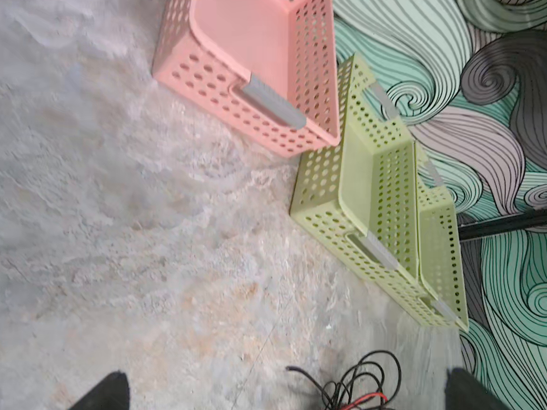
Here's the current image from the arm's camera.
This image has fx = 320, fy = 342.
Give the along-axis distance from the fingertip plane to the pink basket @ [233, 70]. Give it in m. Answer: The pink basket: 0.235 m.
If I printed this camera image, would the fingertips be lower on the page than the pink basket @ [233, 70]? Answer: Yes.
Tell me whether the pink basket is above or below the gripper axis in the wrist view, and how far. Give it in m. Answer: I'd say 0.059 m up.
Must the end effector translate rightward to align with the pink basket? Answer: No.
